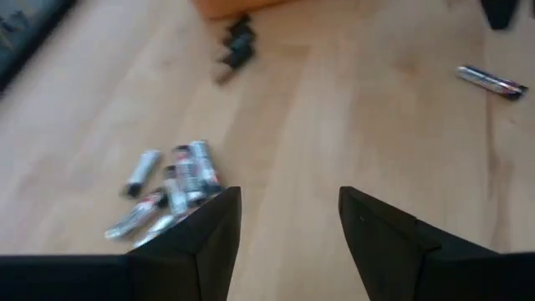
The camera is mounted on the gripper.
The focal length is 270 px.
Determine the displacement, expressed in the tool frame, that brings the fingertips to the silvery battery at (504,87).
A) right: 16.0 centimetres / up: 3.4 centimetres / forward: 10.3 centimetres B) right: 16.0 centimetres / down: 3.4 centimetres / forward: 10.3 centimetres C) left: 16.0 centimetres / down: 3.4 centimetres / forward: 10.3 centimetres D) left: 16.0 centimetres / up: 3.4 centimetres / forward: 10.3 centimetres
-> A)
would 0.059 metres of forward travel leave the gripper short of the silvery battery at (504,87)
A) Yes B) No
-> A)
